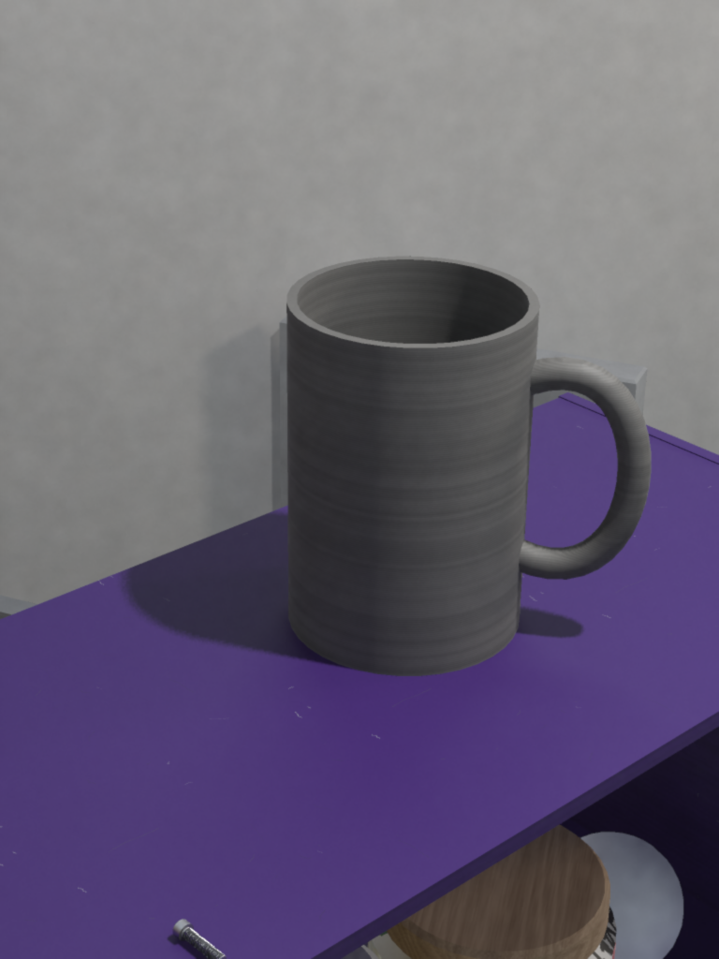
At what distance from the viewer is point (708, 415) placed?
2.883 meters

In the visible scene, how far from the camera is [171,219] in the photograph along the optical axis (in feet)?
8.464

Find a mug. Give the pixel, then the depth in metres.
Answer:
(428, 462), 0.497 metres

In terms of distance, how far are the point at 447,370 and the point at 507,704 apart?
0.104m

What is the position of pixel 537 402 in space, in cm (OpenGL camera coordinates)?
(25.2, 10.9, -246.6)

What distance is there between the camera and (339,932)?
42.9 cm

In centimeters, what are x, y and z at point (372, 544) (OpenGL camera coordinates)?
(0.4, -1.9, -51.1)

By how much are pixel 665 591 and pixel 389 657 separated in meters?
0.106

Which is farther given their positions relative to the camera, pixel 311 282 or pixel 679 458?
pixel 679 458

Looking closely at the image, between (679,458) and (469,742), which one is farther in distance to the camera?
(679,458)

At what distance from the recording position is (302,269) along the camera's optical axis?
2.649 meters

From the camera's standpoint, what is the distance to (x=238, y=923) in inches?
16.96

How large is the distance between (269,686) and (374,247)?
2169mm

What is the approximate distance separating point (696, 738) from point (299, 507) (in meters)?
0.136

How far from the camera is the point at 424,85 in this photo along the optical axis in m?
2.552

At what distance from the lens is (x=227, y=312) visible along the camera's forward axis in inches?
104.75

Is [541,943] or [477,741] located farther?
[541,943]

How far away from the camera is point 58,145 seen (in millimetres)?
2502
